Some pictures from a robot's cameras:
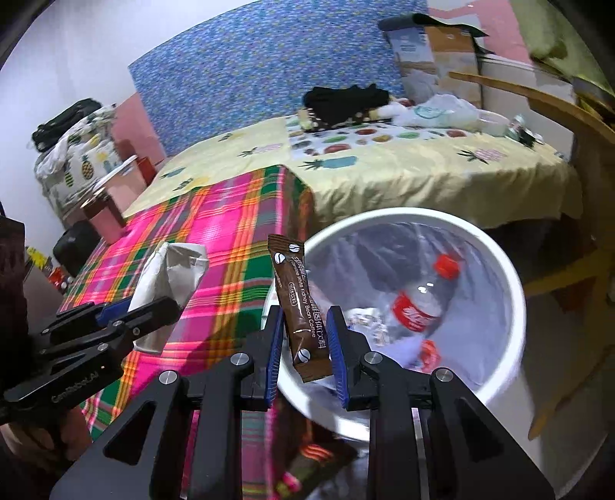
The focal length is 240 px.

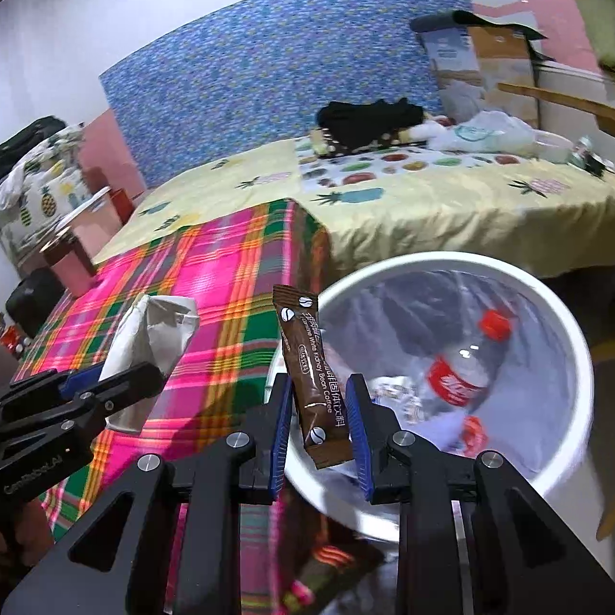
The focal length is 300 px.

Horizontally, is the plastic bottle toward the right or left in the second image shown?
right
